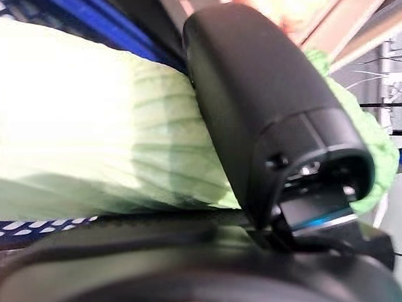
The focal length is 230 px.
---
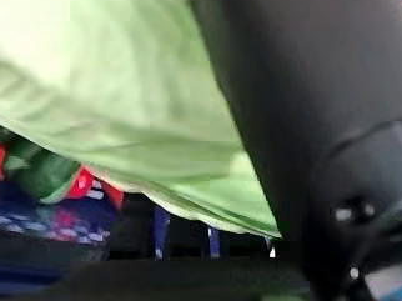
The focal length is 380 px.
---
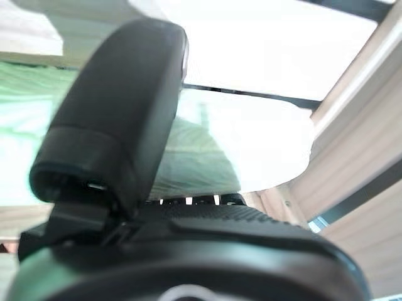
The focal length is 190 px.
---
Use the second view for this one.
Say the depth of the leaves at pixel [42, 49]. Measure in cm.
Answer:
Approx. 12.2 cm
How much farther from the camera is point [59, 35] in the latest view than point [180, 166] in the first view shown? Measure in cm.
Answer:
2.1 cm
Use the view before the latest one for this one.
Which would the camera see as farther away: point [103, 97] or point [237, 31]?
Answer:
Point [103, 97]
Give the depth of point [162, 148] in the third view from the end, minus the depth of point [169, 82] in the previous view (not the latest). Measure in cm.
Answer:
-2.3 cm
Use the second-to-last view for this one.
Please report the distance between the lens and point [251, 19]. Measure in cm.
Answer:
Approx. 6.7 cm
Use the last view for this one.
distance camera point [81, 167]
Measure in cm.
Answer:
Approx. 5.0 cm
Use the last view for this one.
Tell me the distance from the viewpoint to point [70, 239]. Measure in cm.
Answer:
Approx. 4.9 cm
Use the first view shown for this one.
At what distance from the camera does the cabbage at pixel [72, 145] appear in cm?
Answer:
Approx. 8.3 cm
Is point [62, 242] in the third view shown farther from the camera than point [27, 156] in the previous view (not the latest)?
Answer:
No
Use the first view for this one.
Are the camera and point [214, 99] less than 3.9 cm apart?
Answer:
No
